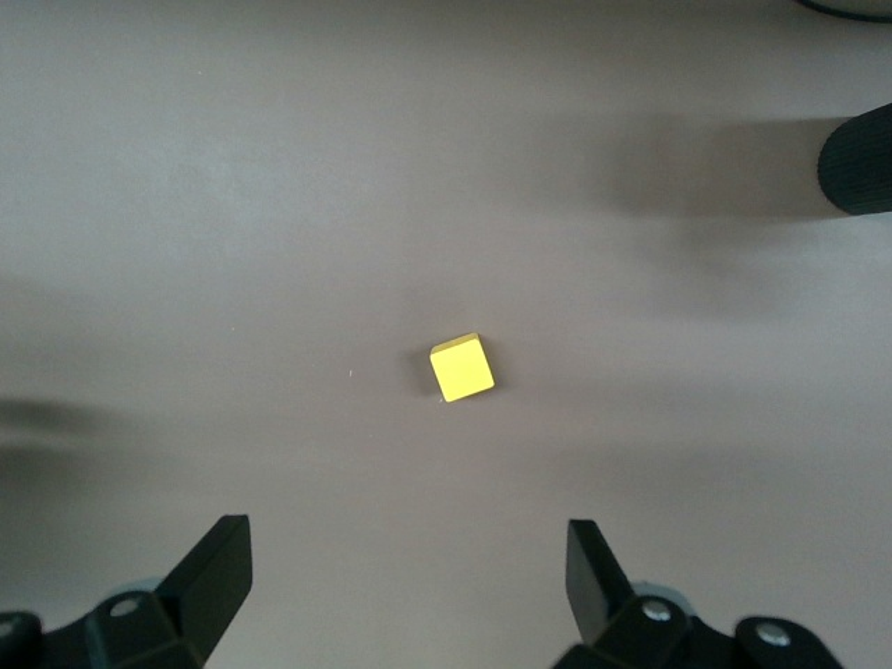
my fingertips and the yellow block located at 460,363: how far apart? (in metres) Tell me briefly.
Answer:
About 0.348 m from the yellow block located at 460,363.
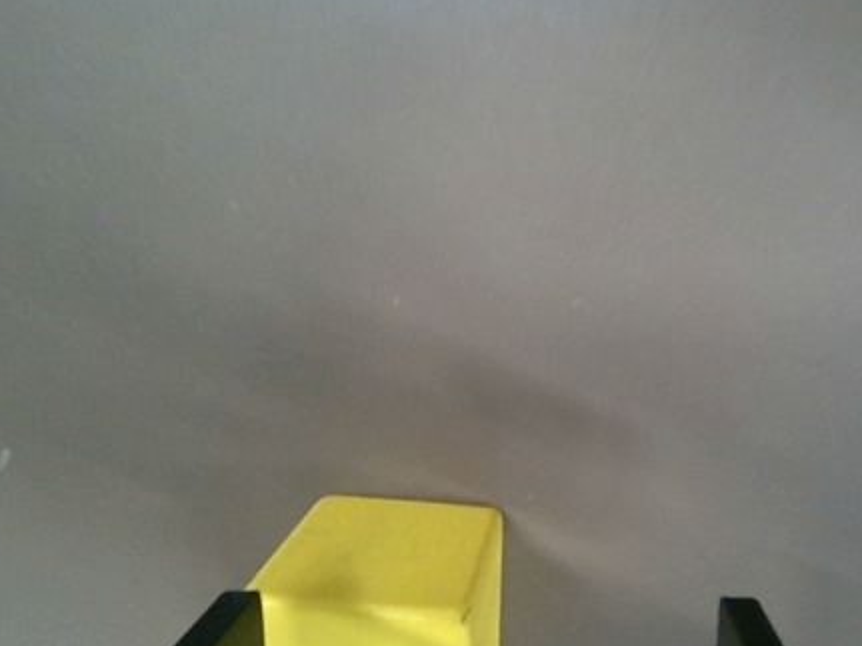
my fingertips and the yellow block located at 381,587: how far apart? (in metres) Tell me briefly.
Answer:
About 0.025 m from the yellow block located at 381,587.
